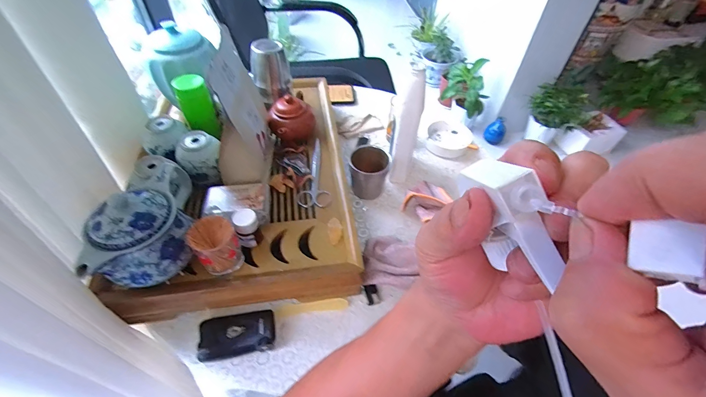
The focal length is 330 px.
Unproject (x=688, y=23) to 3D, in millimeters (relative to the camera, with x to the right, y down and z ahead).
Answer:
(1935, -1011, 1899)

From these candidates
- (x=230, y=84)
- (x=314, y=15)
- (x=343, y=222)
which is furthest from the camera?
(x=314, y=15)

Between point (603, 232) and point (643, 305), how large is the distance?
21 mm

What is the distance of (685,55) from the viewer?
1.722 meters

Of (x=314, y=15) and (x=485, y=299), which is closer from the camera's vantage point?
(x=485, y=299)

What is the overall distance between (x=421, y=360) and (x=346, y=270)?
0.189 m

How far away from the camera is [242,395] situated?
16.99 inches

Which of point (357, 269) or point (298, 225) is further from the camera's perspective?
point (298, 225)

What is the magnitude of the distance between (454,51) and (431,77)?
17.9cm

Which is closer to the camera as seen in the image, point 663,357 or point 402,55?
point 663,357

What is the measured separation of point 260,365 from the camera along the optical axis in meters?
0.401

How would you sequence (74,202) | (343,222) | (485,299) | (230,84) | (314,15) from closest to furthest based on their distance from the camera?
(485,299) < (230,84) < (343,222) < (74,202) < (314,15)

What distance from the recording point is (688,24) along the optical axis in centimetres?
189.9

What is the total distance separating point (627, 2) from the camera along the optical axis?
1.483 m

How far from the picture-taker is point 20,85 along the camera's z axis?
0.866 ft

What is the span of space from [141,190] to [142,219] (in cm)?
4.6

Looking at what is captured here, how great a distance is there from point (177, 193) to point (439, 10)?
2.237 meters

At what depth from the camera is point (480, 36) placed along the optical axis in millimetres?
2177

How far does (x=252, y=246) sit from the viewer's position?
0.432m

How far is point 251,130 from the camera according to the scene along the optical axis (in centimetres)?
44.5

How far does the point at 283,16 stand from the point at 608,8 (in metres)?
1.737

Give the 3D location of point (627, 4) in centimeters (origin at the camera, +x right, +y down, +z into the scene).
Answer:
(123.7, -87.7, 148.4)

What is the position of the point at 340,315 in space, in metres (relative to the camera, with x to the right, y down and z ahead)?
(-0.016, 0.156, 0.440)
